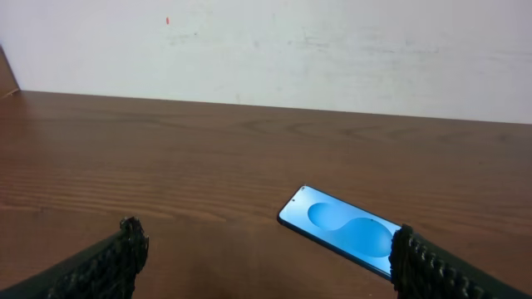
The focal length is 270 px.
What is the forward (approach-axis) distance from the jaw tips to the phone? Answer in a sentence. The along-axis distance from the fingertips to the phone works out to 175mm.
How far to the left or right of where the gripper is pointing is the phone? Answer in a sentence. Laterally, the phone lies away from the gripper tips by 79mm to the right.
